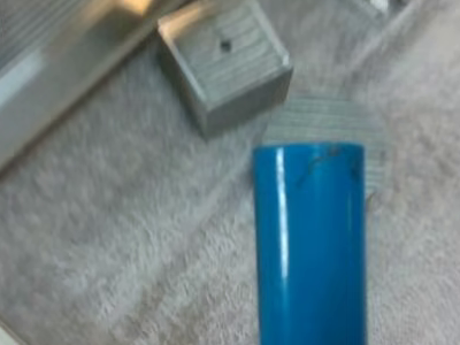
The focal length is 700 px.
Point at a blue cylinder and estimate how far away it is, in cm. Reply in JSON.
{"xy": [311, 236], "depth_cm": 8.9}
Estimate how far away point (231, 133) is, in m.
0.296
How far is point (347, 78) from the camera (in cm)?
30.6
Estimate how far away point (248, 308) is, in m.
0.282
